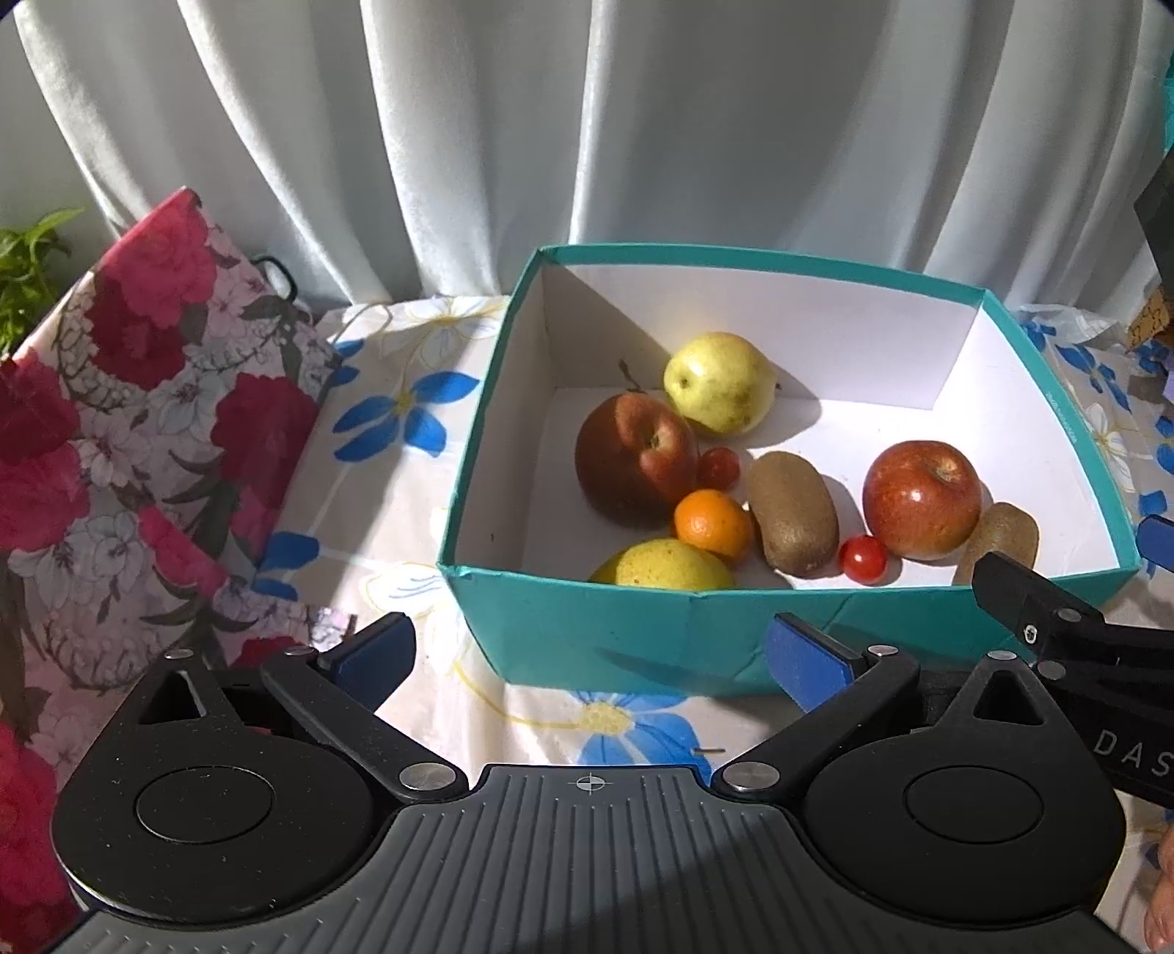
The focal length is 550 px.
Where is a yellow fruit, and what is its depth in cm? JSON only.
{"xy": [658, 564], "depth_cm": 21.3}
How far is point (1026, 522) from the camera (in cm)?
21.8
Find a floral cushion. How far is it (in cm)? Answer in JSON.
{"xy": [161, 405], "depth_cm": 24.7}
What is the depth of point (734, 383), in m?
0.291
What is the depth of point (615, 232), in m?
0.397
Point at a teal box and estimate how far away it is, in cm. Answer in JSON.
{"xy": [882, 356], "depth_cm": 31.5}
